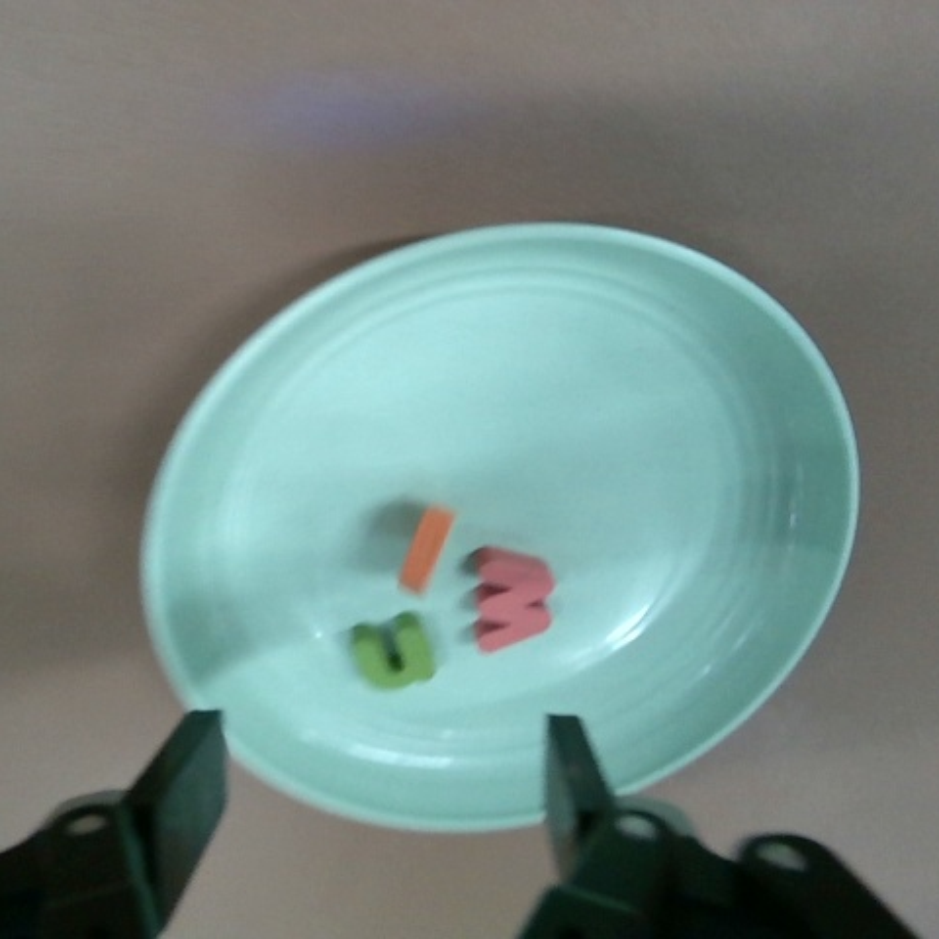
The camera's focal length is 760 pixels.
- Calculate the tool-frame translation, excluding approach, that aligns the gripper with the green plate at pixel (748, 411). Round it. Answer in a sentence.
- You'd move 10 cm right and 7 cm up.
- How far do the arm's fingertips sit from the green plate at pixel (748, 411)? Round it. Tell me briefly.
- roughly 13 cm
